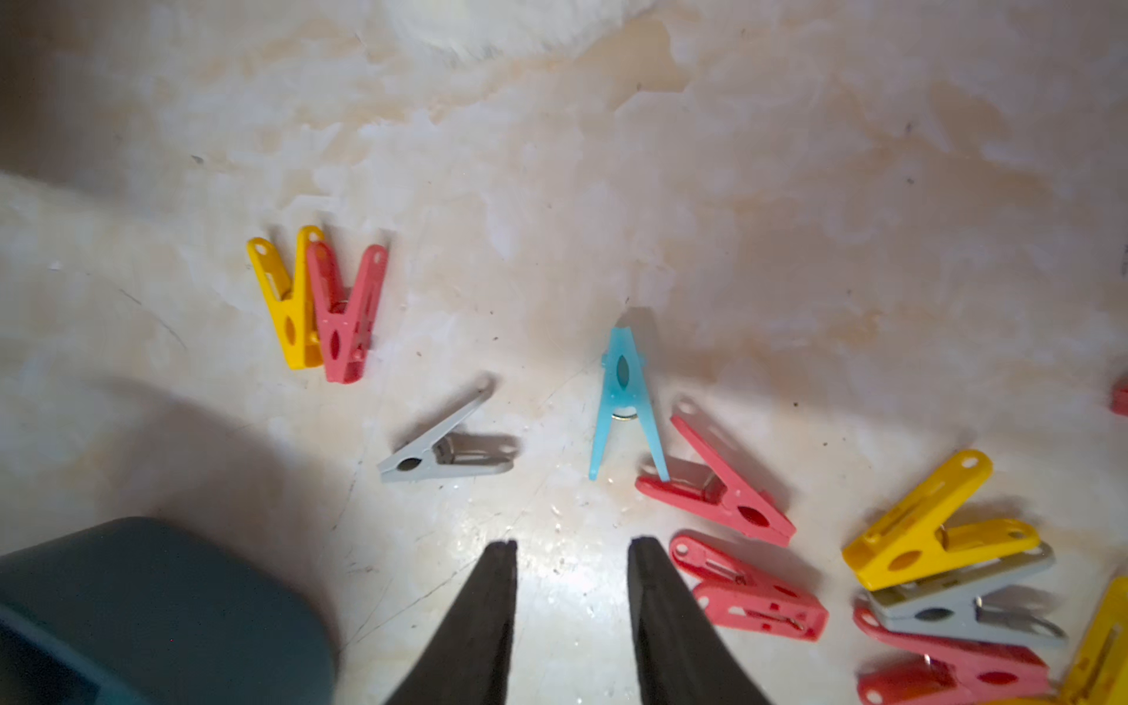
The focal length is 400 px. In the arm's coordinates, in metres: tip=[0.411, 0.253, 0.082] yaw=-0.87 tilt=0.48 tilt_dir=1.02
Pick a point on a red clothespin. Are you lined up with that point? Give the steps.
Red clothespin: pixel (751, 597)
Going straight down, the gripper lands at: (606, 481)
Gap right in the picture: about 0.050 m
Gap up in the picture: about -0.028 m
Picture right, in the arm's axes = (cos(yaw), sin(yaw)) = (cos(-0.87), sin(-0.87)) = (0.645, -0.764)
Picture up, in the arm's axes = (-sin(yaw), cos(yaw)) = (0.764, 0.645)
Move = gap right * picture right + gap up * picture up = 0.050 * (0.645, -0.764) + (-0.028) * (0.764, 0.645) = (0.011, -0.056) m
Target = tip + move = (0.411, 0.253) + (0.011, -0.056) = (0.422, 0.197) m
Distance to move = sqrt(0.011^2 + (-0.056)^2) = 0.057 m
Lined up (within 0.02 m)? 0.057 >= 0.02, so no
